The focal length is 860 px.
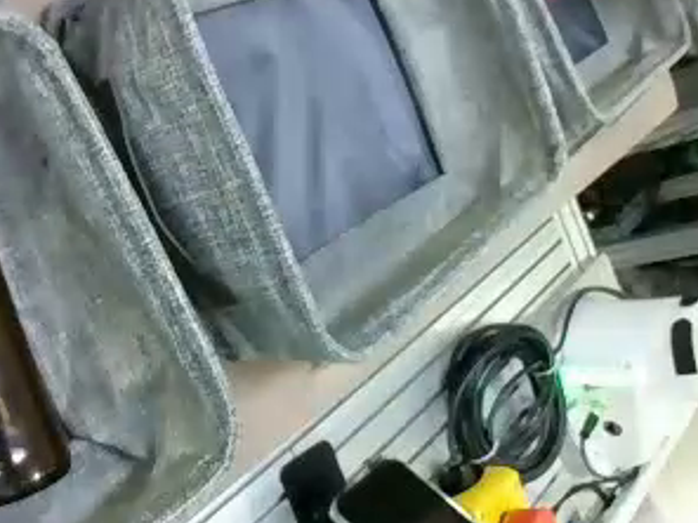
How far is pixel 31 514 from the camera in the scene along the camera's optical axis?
0.37m

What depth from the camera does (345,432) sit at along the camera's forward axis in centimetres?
57.0

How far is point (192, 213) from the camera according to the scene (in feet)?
1.24

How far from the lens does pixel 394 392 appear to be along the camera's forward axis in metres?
0.61

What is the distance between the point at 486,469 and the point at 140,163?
14.98 inches

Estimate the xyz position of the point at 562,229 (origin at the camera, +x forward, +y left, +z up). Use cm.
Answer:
(83.2, -21.1, 3.4)

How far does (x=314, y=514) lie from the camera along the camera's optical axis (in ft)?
1.75

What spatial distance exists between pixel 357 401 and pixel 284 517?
0.321ft

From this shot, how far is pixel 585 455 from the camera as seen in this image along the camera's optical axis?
2.422ft

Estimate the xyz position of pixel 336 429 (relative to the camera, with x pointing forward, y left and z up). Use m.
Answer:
(0.562, 0.008, -0.112)

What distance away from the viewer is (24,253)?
371 mm

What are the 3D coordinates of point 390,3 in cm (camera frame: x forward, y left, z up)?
(57.1, -3.0, 17.8)

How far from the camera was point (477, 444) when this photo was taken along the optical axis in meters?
0.64

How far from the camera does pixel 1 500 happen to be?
331 mm
